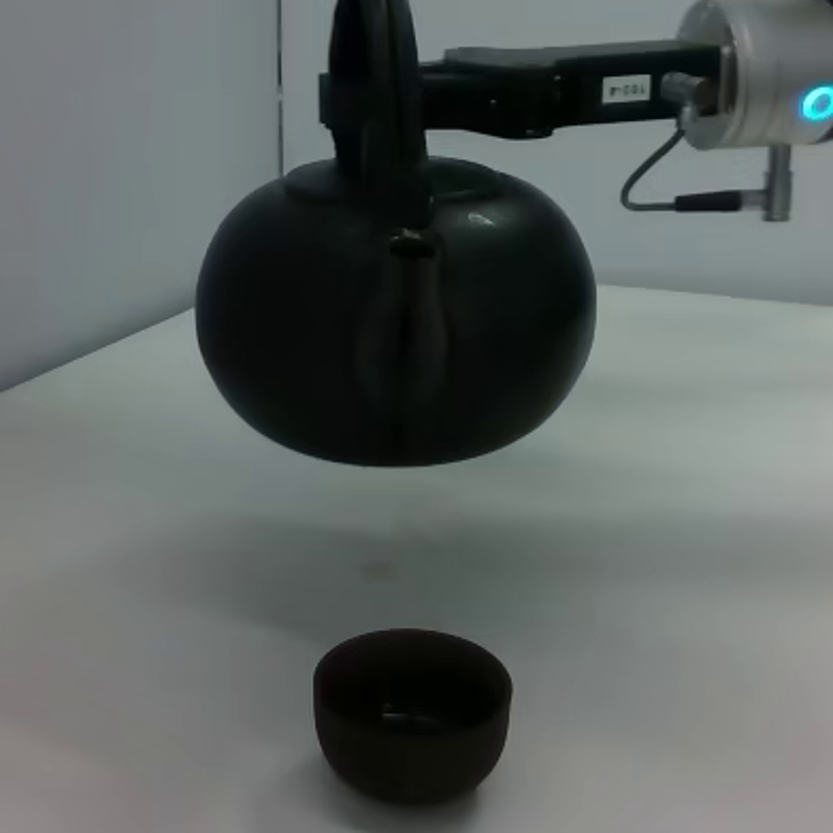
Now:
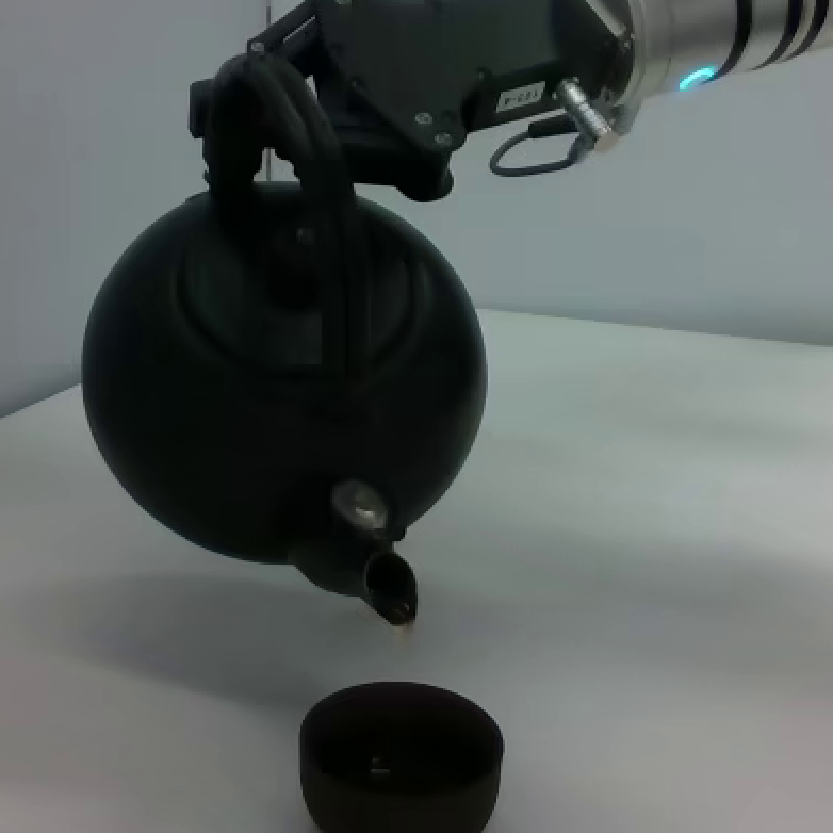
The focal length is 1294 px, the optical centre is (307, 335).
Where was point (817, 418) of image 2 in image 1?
[828, 375]
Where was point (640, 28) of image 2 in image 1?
moved
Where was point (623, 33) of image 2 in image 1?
moved
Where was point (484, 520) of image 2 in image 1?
[497, 477]
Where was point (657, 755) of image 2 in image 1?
[668, 696]
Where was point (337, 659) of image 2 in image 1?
[353, 609]
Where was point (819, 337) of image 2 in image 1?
[830, 297]
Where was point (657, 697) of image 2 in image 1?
[668, 642]
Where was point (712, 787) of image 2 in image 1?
[722, 726]
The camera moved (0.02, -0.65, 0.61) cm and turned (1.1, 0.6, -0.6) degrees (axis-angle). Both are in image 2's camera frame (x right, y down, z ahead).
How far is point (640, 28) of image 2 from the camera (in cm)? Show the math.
Same point in image 1: it moved, so can't triangulate
Depth by eye ≈ 41.6 cm
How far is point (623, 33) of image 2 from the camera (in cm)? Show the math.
Same point in image 1: it moved, so can't triangulate
Depth by eye ≈ 41.6 cm
